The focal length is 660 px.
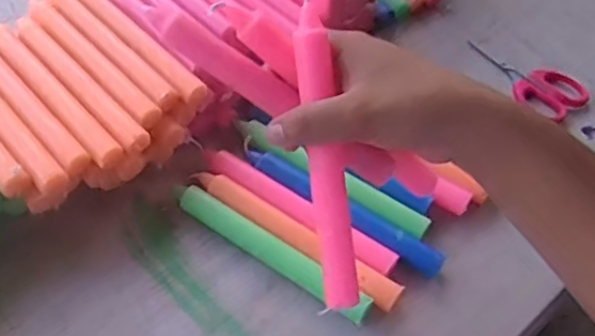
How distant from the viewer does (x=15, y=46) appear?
0.481 metres

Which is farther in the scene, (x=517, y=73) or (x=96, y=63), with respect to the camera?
(x=517, y=73)

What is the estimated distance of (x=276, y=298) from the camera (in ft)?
1.472

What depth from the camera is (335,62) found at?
0.354m

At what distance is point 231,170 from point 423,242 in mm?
148

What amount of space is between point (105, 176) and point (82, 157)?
0.021m

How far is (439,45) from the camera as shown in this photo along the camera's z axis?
0.625m

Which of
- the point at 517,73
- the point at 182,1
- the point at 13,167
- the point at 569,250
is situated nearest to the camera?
the point at 569,250

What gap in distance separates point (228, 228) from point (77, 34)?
0.620ft

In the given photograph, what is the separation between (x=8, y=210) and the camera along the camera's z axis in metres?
0.449

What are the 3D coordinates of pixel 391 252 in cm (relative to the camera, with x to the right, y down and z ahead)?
(6.4, 5.8, 46.1)

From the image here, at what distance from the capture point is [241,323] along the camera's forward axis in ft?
1.434

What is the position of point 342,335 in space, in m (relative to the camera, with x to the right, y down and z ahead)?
(0.029, 0.109, 0.437)

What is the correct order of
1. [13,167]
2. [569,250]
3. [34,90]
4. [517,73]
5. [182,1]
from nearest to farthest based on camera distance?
[569,250]
[13,167]
[34,90]
[182,1]
[517,73]

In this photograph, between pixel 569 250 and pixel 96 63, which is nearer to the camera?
pixel 569 250

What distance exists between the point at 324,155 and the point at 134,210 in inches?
7.30

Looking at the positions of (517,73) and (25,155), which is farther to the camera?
(517,73)

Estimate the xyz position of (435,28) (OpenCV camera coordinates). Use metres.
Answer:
(0.131, -0.133, 0.629)

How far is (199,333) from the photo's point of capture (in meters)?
0.428

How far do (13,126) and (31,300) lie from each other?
0.380 feet

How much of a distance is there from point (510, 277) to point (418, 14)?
27.5cm

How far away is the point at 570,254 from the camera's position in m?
0.374

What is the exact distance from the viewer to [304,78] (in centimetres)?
35.5
